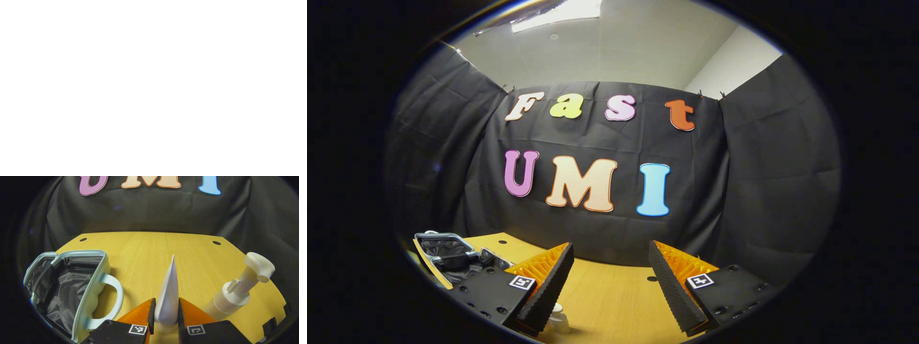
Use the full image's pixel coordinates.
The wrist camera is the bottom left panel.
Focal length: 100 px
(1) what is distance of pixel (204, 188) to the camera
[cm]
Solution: 39.6 centimeters
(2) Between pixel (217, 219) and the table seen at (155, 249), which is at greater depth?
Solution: pixel (217, 219)
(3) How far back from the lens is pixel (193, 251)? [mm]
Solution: 409 millimeters
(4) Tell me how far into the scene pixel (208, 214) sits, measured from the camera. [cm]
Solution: 50.7 centimeters
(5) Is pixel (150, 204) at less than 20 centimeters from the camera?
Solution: no
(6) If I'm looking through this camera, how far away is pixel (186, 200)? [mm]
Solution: 473 millimeters
